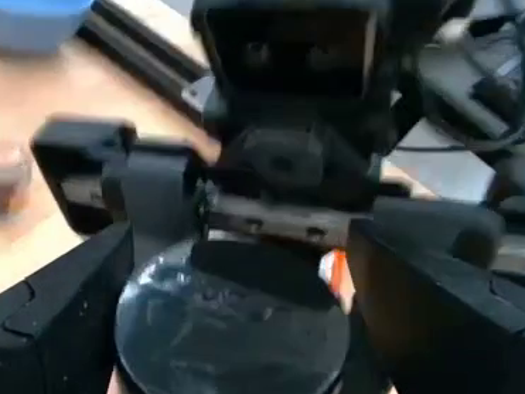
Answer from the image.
In which direction and by how much should the end effector translate sideways to align with the lid at pixel column 227, row 319? A rough figure will do.
4 mm to the left
How far back from the lens is the lid at pixel column 227, row 319? A rough figure will do.
86 mm
